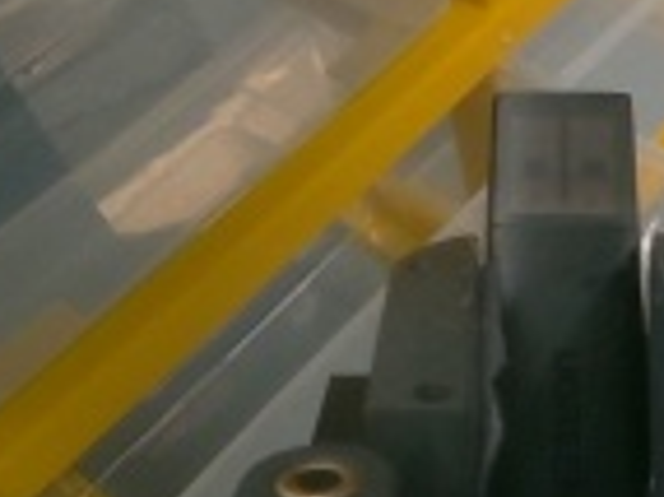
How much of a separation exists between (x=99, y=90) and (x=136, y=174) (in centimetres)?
1.6

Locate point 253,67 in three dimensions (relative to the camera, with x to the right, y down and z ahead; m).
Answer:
(-0.012, -0.028, 0.159)

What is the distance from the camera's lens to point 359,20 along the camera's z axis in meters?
0.171

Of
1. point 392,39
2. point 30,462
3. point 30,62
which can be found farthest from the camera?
point 392,39

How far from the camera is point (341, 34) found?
6.66 inches

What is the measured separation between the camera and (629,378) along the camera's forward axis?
9.3 centimetres

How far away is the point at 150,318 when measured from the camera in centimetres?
16.0

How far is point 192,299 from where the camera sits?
16.3 cm

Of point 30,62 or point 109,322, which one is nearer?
point 30,62

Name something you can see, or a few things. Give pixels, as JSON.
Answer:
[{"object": "small dark block", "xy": [564, 401]}]

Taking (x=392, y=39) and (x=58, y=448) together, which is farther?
(x=392, y=39)

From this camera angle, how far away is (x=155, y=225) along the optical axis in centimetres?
15.9

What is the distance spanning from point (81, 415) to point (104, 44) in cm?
5.6

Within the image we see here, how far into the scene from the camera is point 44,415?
154 millimetres

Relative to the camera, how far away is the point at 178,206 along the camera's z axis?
16.1cm

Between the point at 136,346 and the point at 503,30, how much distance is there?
8.9 centimetres

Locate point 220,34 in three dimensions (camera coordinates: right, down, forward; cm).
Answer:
(-1.6, -3.1, 15.1)

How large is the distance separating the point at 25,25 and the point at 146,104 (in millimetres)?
23
